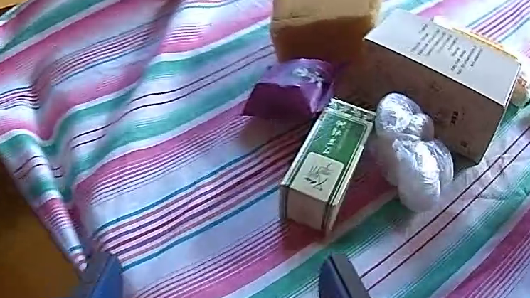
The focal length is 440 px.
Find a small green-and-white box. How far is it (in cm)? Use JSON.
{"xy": [314, 189], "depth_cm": 21.0}
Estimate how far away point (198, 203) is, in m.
0.247
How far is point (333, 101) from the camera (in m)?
0.247
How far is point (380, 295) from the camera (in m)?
0.198
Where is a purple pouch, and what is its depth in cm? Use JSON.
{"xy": [294, 89], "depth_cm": 25.3}
